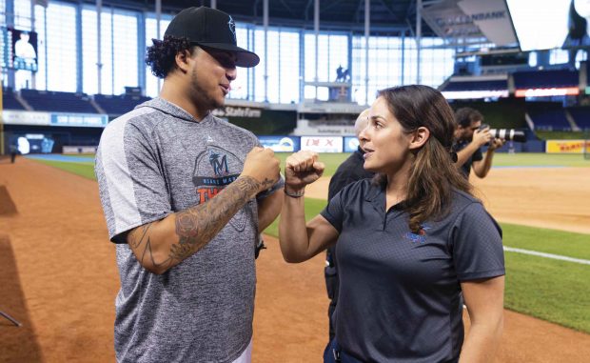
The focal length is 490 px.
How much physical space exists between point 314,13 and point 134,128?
77.7 m

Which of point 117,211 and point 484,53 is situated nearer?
point 117,211

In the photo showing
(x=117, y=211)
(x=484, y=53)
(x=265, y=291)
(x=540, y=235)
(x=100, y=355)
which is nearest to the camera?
(x=117, y=211)

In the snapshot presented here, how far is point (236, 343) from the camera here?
2467 mm

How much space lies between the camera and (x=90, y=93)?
67500mm

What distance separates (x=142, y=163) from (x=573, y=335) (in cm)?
538

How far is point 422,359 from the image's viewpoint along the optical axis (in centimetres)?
231

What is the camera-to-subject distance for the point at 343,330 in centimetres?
259

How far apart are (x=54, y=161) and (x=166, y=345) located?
4337 cm

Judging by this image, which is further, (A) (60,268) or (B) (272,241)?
(B) (272,241)

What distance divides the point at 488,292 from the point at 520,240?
8.83 metres

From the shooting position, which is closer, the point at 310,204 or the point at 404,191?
the point at 404,191

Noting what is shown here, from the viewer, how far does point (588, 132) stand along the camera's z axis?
5703 centimetres

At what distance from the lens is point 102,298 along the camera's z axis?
22.5 ft

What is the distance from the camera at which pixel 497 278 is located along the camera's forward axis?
219cm

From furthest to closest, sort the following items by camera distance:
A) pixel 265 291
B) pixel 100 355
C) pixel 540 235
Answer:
1. pixel 540 235
2. pixel 265 291
3. pixel 100 355

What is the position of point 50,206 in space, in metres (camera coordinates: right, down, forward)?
(-7.74, 0.78, 15.56)

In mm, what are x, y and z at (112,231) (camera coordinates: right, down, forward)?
(-774, 210, 2086)

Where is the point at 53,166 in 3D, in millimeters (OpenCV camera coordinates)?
(-16739, -1057, 34062)

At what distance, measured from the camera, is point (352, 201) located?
2.70 m

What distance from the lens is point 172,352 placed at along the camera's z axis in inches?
89.0

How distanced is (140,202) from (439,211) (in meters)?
1.35

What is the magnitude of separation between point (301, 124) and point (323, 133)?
192 inches
